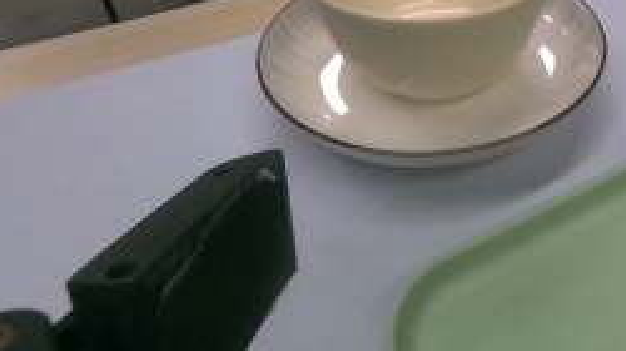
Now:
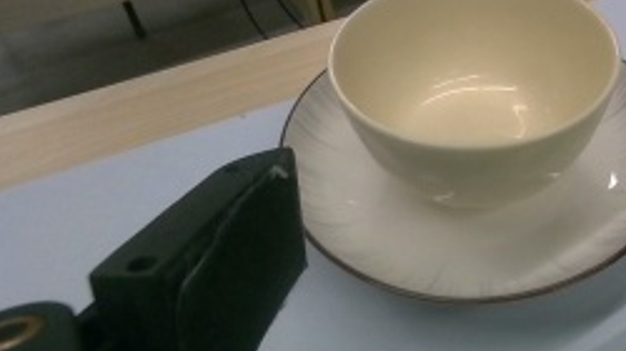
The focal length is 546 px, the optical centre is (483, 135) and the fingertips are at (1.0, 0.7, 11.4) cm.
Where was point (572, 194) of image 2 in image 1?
[519, 94]
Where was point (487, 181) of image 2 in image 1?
[439, 61]
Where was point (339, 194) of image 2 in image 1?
[314, 94]
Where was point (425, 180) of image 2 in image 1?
[387, 64]
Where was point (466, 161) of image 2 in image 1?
[420, 35]
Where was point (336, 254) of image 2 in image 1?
[313, 127]
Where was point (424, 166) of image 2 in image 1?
[384, 46]
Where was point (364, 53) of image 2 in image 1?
out of view
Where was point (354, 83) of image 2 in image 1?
out of view
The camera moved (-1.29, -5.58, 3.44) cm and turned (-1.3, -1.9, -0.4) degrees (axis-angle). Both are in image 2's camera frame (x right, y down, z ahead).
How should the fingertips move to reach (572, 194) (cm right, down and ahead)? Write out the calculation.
Match in image 1: (519, 94)
Lens distortion: small
With the camera's turn undone = (519, 94) rotated by (1.3, 1.9, 0.4) degrees = (538, 82)
Parallax in y = 82 - 194 = -112 px
Pixels from centre = 82 - 135 = -53 px
Depth = (focal length * move down - pixels from centre * move ahead) / parallax = (546 * (-5.58) - (-53) * 3.44) / (-112) = (-3046.68 - (-182.32)) / (-112) = -2864.36 / (-112) = 25.6 cm
Right of the camera = (x - centre x) * depth / focal length = (572 - 483) * 25.6 / 546 = 4.2 cm
Down from the camera = (y - centre y) * depth / focal length = (194 - 135) * 25.6 / 546 = 2.8 cm
From the fingertips = (right, down, depth) - fingertips = (4.2, 2.8, 25.6) - (1.0, 0.7, 11.4) = (3.2, 2.1, 14.2) cm
Is that point where the fingertips would close? no
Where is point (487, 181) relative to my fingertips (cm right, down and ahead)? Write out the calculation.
Match in image 1: (439, 61)
Lens distortion: small
With the camera's turn undone = (439, 61) rotated by (1.3, 1.9, 0.4) degrees = (458, 48)
Parallax in y = 48 - 181 = -133 px
Pixels from centre = 48 - 135 = -87 px
Depth = (focal length * move down - pixels from centre * move ahead) / parallax = (546 * (-5.58) - (-87) * 3.44) / (-133) = (-3046.68 - (-299.28)) / (-133) = -2747.4 / (-133) = 20.7 cm
Right of the camera = (x - centre x) * depth / focal length = (487 - 483) * 20.7 / 546 = 0.2 cm
Down from the camera = (y - centre y) * depth / focal length = (181 - 135) * 20.7 / 546 = 1.7 cm
From the fingertips = (right, down, depth) - fingertips = (0.2, 1.7, 20.7) - (1.0, 0.7, 11.4) = (-0.8, 1.0, 9.3) cm
Is that point where the fingertips would close? no
